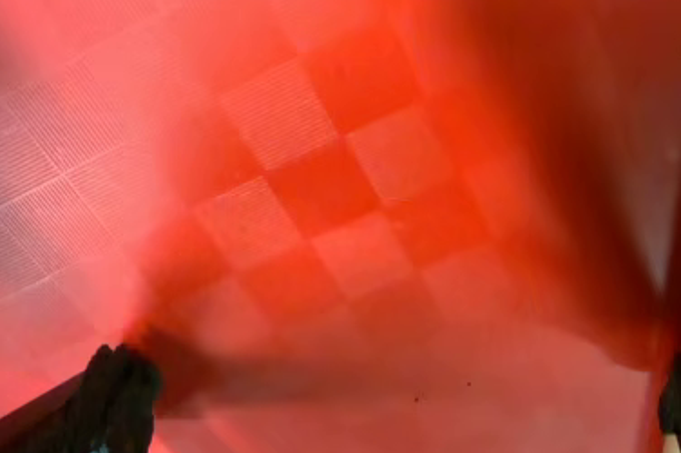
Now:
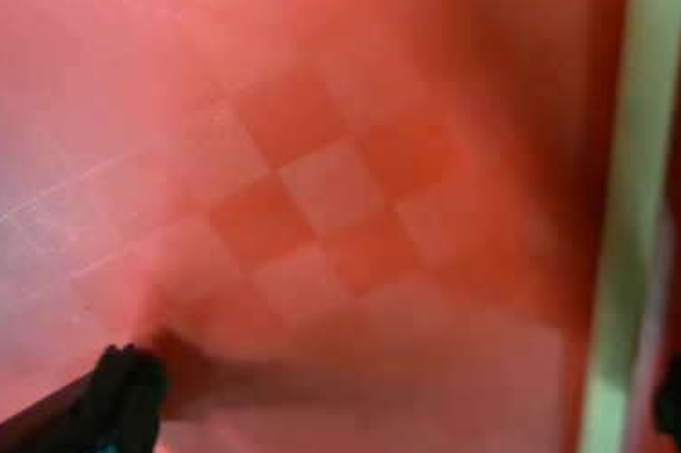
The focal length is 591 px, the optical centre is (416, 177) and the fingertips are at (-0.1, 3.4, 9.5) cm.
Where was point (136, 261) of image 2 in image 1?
[193, 225]
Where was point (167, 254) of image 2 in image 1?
[225, 219]
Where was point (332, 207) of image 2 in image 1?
[399, 175]
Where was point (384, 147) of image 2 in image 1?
[459, 113]
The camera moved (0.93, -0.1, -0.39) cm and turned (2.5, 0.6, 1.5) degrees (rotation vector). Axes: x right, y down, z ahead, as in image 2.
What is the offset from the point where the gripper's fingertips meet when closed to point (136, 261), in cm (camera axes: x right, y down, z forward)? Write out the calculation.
In image 1: (193, 225)
Lens distortion: small
With the camera's turn undone = (193, 225) rotated by (-2.5, -0.6, -1.5) degrees = (187, 257)
Parallax in x = 187 - 136 = 51 px
Pixels from centre = 187 - 416 = -229 px
Depth = (focal length · move right - pixels from centre · move ahead) / parallax = (591 · 0.93 - (-229) · (-0.39)) / 51 = (549.63 - 89.31) / 51 = 460.32 / 51 = 9.0 cm
Right of the camera = (x - centre x) · depth / focal length = (136 - 416) · 9.0 / 591 = -4.3 cm
Down from the camera = (y - centre y) · depth / focal length = (261 - 177) · 9.0 / 591 = 1.3 cm
From the fingertips = (right, down, depth) - fingertips = (-4.3, 1.3, 9.0) - (-0.1, 3.4, 9.5) = (-4.2, -2.1, -0.5) cm
If I closed now, would that point be between the fingertips? no
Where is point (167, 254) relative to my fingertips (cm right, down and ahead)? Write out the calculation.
In image 1: (225, 219)
Lens distortion: small
With the camera's turn undone = (225, 219) rotated by (-2.5, -0.6, -1.5) degrees = (219, 250)
Parallax in x = 219 - 167 = 52 px
Pixels from centre = 219 - 416 = -197 px
Depth = (focal length · move right - pixels from centre · move ahead) / parallax = (591 · 0.93 - (-197) · (-0.39)) / 52 = (549.63 - 76.83) / 52 = 472.8 / 52 = 9.1 cm
Right of the camera = (x - centre x) · depth / focal length = (167 - 416) · 9.1 / 591 = -3.8 cm
Down from the camera = (y - centre y) · depth / focal length = (254 - 177) · 9.1 / 591 = 1.2 cm
From the fingertips = (right, down, depth) - fingertips = (-3.8, 1.2, 9.1) - (-0.1, 3.4, 9.5) = (-3.7, -2.2, -0.4) cm
If I closed now, would that point be between the fingertips? no
